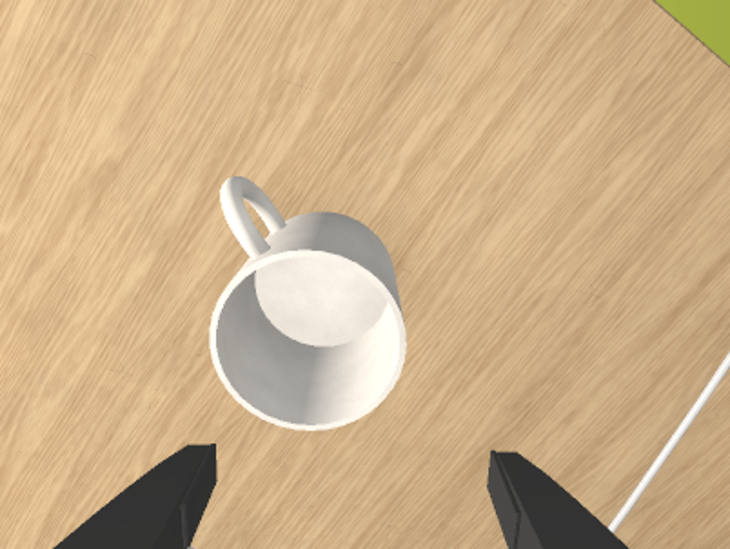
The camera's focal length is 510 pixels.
Q1. Find the distance between the mug at x=307, y=317 and the camera. Answer in cm. Digits only.
A1. 32.3

Q2. What's the z-distance of the surface at x=511, y=293 from the camera? Answer in cm. Digits only.
A2. 32.2

Q3. i need the depth for the surface at x=78, y=4
Answer in cm. Digits only.
A3. 27.3

